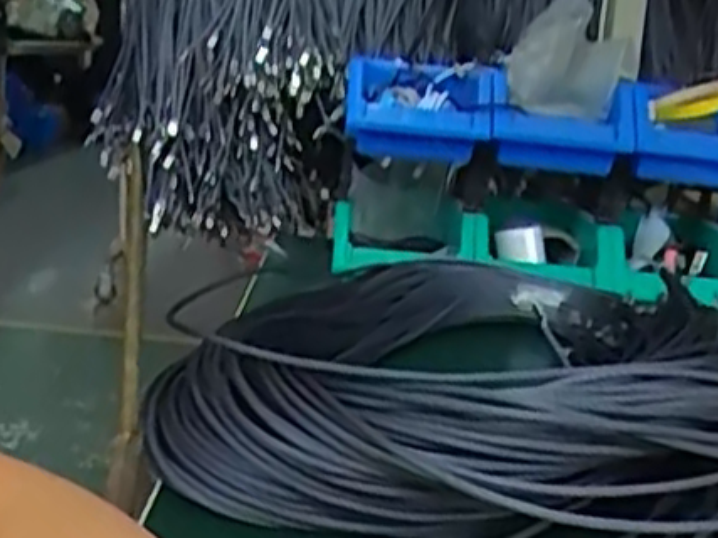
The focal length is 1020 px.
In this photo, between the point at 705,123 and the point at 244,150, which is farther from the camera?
the point at 244,150

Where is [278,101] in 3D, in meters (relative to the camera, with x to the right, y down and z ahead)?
(-0.098, -0.203, 1.244)

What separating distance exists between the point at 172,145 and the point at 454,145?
54.1 cm

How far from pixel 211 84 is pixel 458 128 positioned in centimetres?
42.9

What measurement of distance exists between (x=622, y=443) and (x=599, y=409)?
0.059 ft

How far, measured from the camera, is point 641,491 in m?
0.42

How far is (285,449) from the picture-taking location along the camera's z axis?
454mm

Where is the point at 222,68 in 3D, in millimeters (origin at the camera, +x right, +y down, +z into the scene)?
(-166, -246, 1257)

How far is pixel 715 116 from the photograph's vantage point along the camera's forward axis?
954mm

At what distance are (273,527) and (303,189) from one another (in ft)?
2.95

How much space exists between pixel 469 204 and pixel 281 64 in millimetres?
351

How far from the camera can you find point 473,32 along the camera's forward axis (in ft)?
3.85

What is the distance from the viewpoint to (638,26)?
1.33 metres

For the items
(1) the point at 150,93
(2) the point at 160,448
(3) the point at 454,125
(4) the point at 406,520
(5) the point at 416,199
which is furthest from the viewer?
(1) the point at 150,93

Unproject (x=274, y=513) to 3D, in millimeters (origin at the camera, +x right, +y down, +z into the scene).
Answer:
(-39, 113, 473)

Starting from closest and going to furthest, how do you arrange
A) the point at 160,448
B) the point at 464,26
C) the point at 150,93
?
the point at 160,448
the point at 464,26
the point at 150,93

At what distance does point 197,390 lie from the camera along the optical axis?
0.52m

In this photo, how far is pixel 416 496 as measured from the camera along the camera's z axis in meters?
0.44

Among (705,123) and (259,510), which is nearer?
(259,510)

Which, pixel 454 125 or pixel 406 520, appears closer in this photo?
pixel 406 520

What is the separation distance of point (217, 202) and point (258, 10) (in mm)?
251

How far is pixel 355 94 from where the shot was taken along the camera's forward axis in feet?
3.10

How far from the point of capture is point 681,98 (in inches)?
37.16
